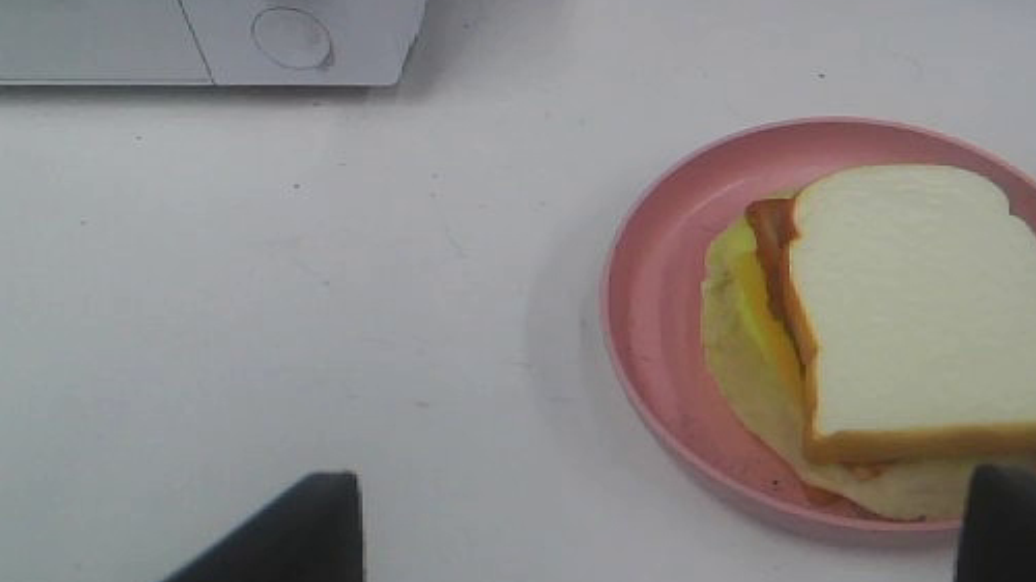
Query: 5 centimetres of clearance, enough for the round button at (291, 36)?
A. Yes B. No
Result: A
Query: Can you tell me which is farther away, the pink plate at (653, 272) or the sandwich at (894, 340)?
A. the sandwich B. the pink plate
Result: B
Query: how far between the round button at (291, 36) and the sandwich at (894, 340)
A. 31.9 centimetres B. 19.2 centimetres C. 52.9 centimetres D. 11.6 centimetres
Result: A
